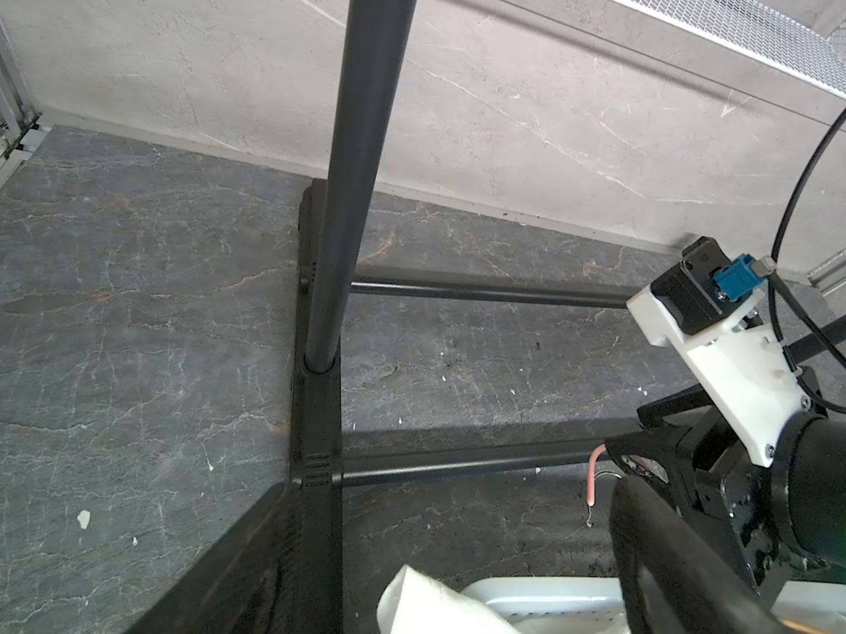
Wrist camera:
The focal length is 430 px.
<question>Shift the hand to face the white garment at [438, 628]: how much over and up or down? Use a full sentence.</question>
<answer>Getting the TCP in line with the white garment at [438, 628] takes 0.008 m to the left and 0.147 m down.</answer>
<question>What's the along-axis gap between the gripper tips and the white garment at [438, 628]? Use a full sentence.</question>
<answer>Counting only the direction the gripper points, the white garment at [438, 628] is ahead of the jaw tips by 0.047 m.</answer>
